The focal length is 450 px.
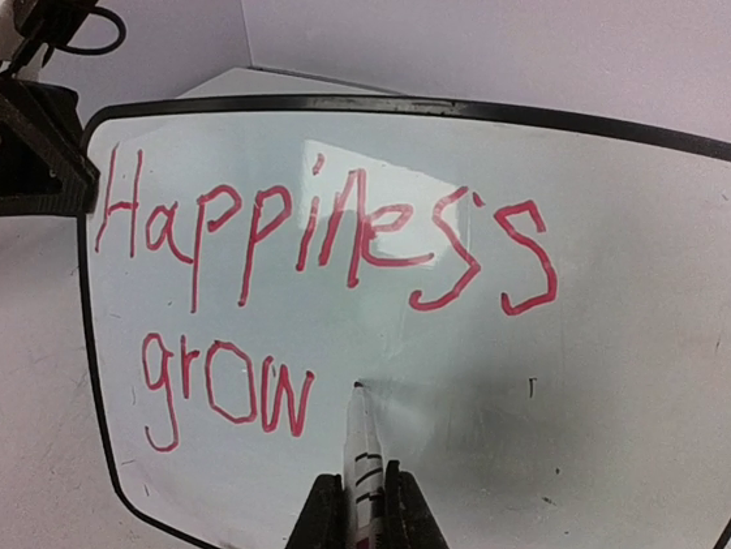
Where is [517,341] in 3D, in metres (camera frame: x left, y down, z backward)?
(-0.047, 0.020, -0.131)

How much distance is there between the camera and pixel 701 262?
11.2 centimetres

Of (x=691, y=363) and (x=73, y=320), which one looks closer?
(x=691, y=363)

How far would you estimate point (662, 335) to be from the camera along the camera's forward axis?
0.12 meters

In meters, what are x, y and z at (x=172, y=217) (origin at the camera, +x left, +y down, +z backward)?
(0.072, -0.021, -0.156)

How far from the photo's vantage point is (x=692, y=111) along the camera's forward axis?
1.319 ft

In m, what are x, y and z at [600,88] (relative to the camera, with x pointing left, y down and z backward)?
(-0.284, -0.224, -0.461)

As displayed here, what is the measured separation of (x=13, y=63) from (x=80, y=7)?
0.150 feet

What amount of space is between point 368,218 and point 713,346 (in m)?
0.12

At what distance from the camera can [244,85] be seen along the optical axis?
670mm

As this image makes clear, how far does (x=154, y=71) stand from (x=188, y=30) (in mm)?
93

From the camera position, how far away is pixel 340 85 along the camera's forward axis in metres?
0.64

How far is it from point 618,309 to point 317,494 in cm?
10.0

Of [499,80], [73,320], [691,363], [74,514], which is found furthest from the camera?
[499,80]

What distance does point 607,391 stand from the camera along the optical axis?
12.6 centimetres

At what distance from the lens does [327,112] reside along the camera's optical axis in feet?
0.44

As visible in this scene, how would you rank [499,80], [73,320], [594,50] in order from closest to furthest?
1. [73,320]
2. [594,50]
3. [499,80]

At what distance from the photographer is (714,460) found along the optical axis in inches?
4.69

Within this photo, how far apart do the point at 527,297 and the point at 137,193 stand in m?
0.15

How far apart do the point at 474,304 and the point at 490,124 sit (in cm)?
5.4

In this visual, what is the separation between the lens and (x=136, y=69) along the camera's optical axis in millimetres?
593

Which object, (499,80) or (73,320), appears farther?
(499,80)

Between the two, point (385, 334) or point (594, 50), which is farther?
point (594, 50)
